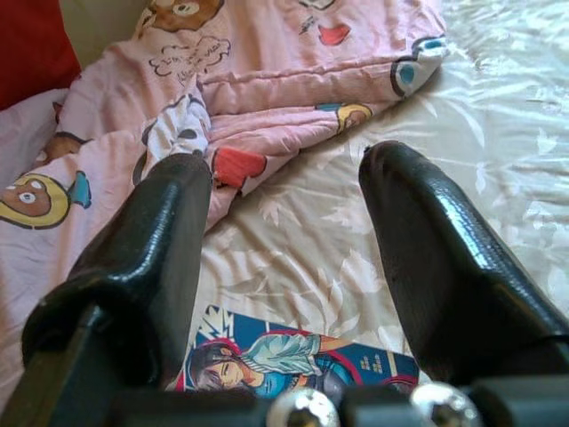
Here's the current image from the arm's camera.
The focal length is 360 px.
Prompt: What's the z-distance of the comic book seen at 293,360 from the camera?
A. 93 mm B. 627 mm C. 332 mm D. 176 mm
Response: C.

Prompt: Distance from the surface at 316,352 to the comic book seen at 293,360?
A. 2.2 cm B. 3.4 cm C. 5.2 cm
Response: A.

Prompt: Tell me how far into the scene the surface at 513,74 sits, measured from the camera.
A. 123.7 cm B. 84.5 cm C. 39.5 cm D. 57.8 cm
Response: D.

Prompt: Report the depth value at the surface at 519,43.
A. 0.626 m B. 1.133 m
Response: A.

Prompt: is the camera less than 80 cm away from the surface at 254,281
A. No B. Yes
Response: B.

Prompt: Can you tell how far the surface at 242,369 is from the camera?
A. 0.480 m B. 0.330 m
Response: B.

